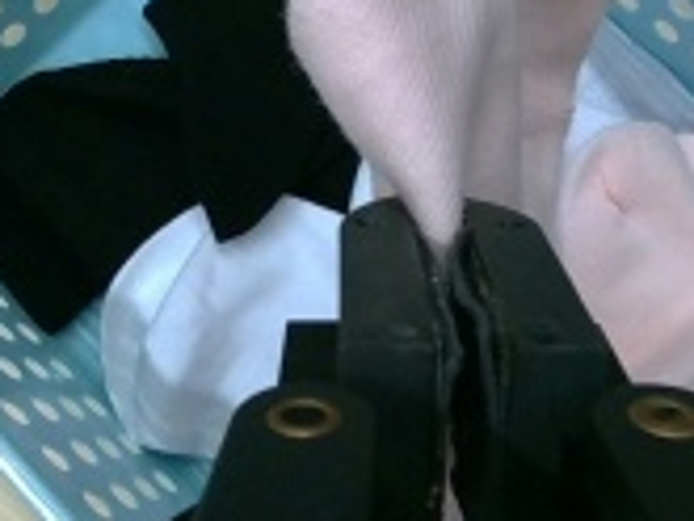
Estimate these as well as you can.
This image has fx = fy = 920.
How far does point (203, 359) lie from the point of view of this shot?
A. 397 mm
B. 270 mm
Answer:
B.
Find the depth of point (166, 321).
A. 763 mm
B. 268 mm
C. 538 mm
D. 380 mm
Answer:
B.
Work out how far point (128, 317) is from the camera's viewpoint.
A. 279 mm
B. 547 mm
C. 142 mm
Answer:
A.
Camera distance of point (149, 271)?
A. 671 mm
B. 281 mm
C. 434 mm
Answer:
B.
Where along the depth axis is point (481, 329), counting from the camera?
A. 351 mm
B. 219 mm
C. 137 mm
D. 86 mm
Answer:
D.
Give me the depth of point (187, 334).
A. 151 mm
B. 268 mm
C. 85 mm
D. 48 mm
Answer:
B.
How much distance lies between point (149, 271) and point (262, 292), point to point?
A. 36 mm
B. 4 mm
C. 18 mm
D. 9 mm
Answer:
A.
